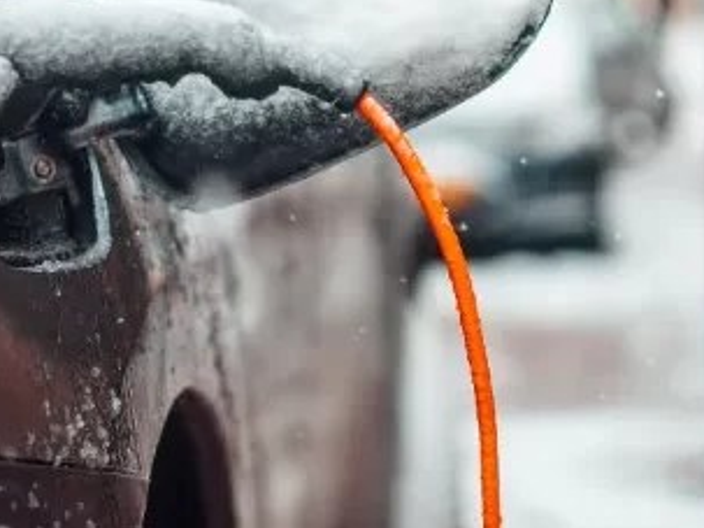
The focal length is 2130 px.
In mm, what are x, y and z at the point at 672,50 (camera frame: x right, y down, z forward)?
(6579, -4393, 44002)

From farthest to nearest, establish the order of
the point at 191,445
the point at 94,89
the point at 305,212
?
the point at 305,212, the point at 191,445, the point at 94,89

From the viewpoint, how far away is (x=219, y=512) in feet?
7.24

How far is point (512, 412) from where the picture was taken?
7.81 m

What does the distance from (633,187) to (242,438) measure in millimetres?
16572

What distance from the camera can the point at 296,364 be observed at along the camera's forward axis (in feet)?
9.15

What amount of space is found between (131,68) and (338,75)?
0.64 feet

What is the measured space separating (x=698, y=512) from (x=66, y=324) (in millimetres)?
4834

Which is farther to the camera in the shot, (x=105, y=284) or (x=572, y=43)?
(x=572, y=43)

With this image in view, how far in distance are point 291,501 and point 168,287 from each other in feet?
2.90

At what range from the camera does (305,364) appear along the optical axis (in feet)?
9.44

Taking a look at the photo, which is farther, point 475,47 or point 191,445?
point 191,445

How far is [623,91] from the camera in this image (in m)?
20.6

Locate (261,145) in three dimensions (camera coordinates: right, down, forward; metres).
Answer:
(-0.07, -0.09, 1.70)

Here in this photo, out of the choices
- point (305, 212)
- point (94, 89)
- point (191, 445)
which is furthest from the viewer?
point (305, 212)

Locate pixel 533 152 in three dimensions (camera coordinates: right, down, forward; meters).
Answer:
(1.01, -0.62, 11.95)

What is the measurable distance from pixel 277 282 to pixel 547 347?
6930 mm

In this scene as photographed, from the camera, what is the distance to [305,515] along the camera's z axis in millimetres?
2892

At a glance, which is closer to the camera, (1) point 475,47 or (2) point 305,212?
(1) point 475,47

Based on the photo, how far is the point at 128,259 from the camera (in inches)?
68.3

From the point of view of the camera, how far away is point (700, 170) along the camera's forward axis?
20.7m

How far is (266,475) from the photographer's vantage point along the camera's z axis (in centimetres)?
249

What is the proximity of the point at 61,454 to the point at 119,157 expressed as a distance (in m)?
0.33
